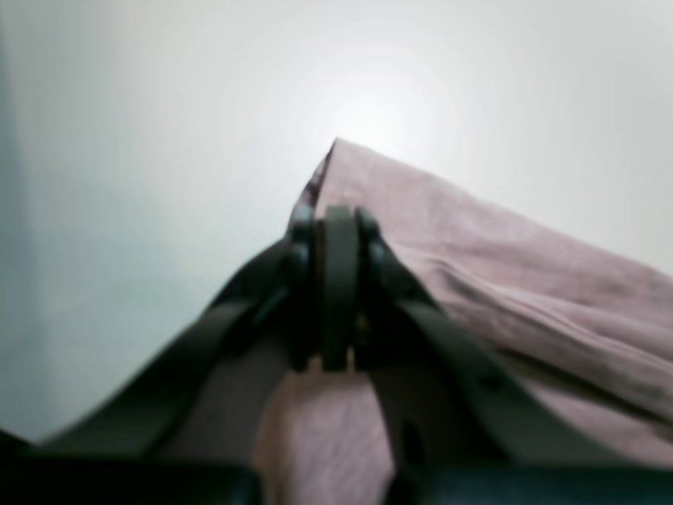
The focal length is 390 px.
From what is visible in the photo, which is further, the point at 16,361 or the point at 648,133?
the point at 648,133

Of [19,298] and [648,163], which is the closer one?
[19,298]

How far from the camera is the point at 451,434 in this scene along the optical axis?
0.063 m

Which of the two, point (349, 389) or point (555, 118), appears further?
point (555, 118)

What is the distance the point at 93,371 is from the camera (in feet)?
0.484

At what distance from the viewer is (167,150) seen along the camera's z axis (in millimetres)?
167

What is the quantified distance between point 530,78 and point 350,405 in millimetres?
184

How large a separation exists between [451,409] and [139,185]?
0.153m

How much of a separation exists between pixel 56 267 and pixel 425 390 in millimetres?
152

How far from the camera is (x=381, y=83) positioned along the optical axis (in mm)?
189

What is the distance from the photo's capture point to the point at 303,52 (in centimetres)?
18.6

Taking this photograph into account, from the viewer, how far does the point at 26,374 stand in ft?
0.470

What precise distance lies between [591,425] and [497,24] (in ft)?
0.654

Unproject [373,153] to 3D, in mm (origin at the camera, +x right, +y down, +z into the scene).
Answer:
(17, -46, 180)

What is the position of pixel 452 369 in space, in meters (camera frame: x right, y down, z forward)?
(0.019, 0.020, 0.065)

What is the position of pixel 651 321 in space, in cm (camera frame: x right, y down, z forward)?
(15.1, 3.3, 18.9)

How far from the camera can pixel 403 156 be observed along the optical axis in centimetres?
18.4

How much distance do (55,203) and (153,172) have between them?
4.0cm

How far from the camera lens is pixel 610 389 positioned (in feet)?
0.563

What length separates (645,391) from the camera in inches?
6.75

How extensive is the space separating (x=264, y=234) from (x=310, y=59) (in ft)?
0.288
